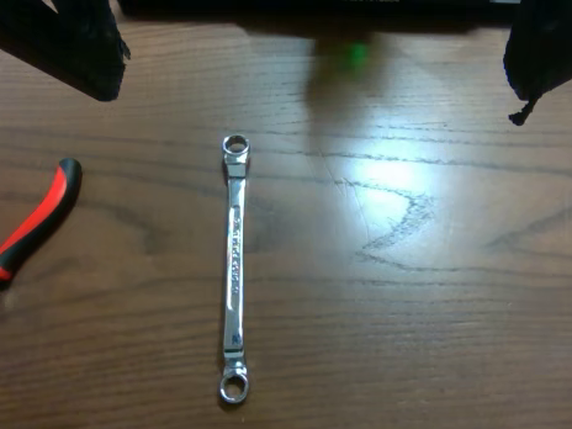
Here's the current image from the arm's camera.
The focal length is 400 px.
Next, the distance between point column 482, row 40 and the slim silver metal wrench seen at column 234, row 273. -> I get 282 millimetres.
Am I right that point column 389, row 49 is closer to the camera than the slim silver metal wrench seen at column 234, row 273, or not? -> Nope.
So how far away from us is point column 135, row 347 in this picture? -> 231 millimetres.
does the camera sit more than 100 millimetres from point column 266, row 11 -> Yep.
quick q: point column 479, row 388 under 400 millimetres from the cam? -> Yep.
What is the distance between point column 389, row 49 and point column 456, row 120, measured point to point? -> I'd say 82 millimetres.
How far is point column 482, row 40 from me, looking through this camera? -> That's 325 millimetres.
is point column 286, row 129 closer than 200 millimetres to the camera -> Nope.
